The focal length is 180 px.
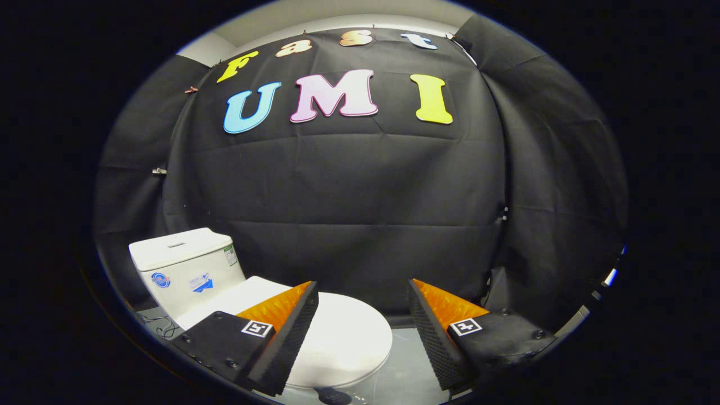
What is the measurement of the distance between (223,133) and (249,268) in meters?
0.774

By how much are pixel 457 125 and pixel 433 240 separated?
0.554 metres

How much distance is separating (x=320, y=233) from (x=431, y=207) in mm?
436

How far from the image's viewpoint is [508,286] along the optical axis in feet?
1.894

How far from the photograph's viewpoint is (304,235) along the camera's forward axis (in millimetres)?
688

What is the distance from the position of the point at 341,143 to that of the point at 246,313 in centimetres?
67.1

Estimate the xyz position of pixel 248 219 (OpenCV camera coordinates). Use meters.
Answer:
(-0.500, 0.048, 0.682)

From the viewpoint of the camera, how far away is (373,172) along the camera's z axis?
0.659 m

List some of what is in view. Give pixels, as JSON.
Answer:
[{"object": "white tank", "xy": [185, 264]}, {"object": "toilet lid", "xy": [337, 332]}]

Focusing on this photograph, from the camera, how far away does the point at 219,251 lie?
41.1 centimetres

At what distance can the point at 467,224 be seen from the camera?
2.203ft

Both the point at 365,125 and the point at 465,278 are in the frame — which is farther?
the point at 465,278

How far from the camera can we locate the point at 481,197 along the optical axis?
65.4cm

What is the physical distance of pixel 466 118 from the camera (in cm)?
61.3

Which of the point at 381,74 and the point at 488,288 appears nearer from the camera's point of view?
the point at 381,74

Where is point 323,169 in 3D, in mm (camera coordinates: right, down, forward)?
(-152, -172, 659)

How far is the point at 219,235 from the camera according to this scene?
46.8 centimetres
